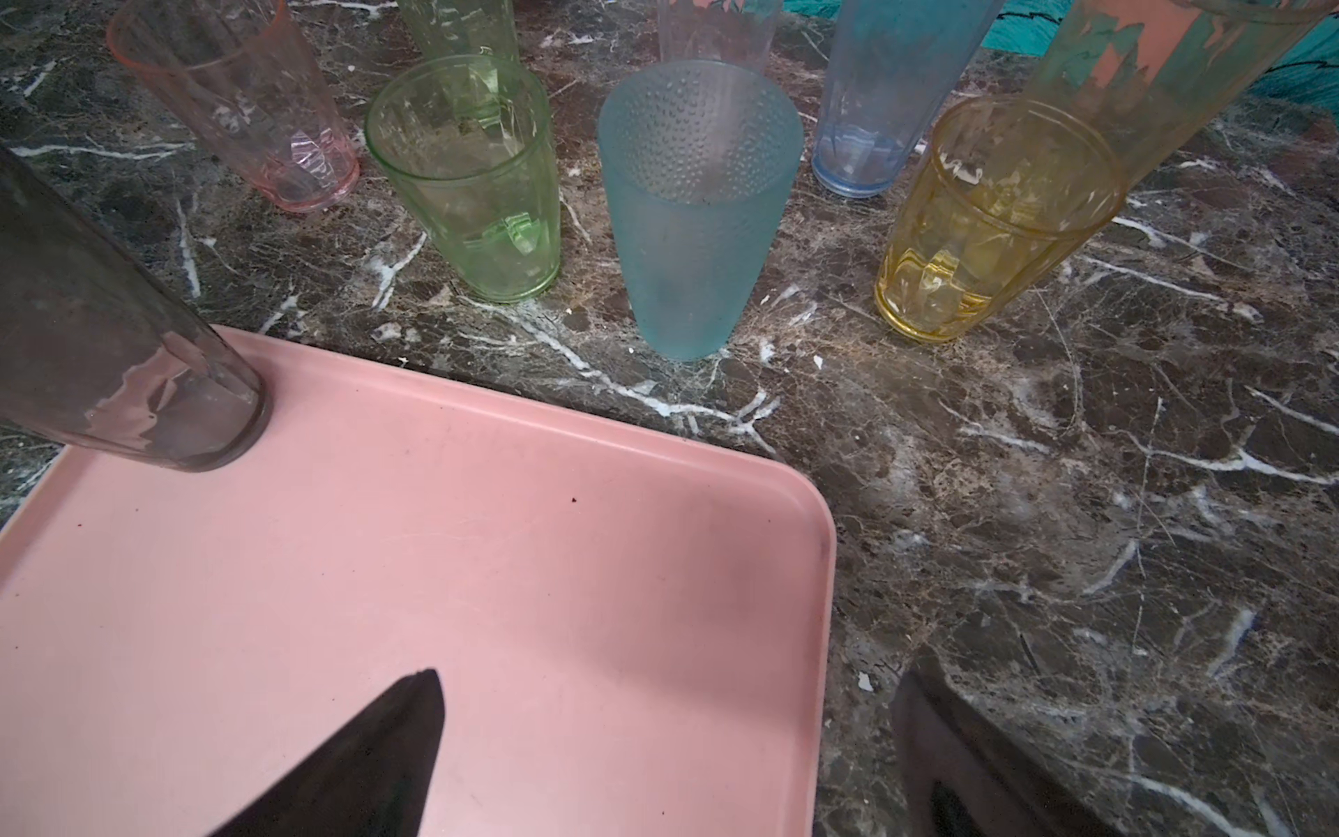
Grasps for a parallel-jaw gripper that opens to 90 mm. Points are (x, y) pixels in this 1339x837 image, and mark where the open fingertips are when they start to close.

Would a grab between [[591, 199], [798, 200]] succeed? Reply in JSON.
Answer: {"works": true}

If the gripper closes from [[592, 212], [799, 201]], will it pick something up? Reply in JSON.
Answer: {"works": true}

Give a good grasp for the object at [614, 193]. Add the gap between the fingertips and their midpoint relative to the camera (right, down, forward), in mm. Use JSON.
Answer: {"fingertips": [[593, 186], [797, 204]], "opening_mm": 90, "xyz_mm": [14, -98, 206]}

